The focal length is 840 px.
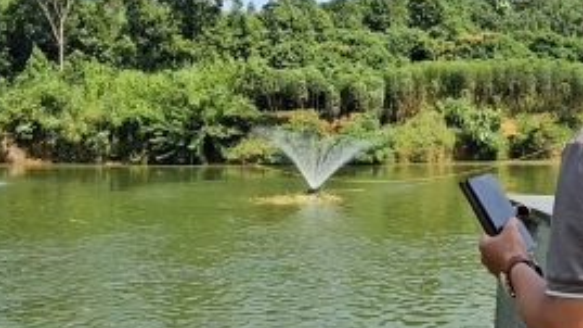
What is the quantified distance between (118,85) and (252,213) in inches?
933

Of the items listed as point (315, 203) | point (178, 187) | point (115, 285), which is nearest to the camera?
point (115, 285)

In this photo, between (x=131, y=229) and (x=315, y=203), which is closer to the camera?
(x=131, y=229)

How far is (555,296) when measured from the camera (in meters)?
1.31

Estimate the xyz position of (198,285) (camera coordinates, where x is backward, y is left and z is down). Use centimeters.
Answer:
(-1005, 110, 143)

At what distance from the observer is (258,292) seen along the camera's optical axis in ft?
31.7

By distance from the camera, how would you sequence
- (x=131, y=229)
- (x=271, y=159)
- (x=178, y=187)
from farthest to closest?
1. (x=271, y=159)
2. (x=178, y=187)
3. (x=131, y=229)

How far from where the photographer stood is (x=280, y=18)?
146 ft

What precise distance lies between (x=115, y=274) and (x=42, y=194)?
38.6 ft

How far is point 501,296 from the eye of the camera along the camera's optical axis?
3.09m

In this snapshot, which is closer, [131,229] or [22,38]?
[131,229]

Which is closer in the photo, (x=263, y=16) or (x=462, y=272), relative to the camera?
(x=462, y=272)

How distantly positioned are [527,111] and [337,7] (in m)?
15.8

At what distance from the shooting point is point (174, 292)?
9742 millimetres

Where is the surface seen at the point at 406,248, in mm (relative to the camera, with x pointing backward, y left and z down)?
(-12404, -1698, 1244)

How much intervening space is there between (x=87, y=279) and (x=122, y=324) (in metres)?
2.33

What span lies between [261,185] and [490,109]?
50.6 feet

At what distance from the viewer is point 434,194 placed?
19.9 meters

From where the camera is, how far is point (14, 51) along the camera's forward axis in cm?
4530

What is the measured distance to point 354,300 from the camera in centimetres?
913

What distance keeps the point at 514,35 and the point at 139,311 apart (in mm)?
37608

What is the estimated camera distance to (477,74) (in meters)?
37.0

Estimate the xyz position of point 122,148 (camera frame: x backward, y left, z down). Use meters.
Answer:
(-35.72, 7.11, -0.65)
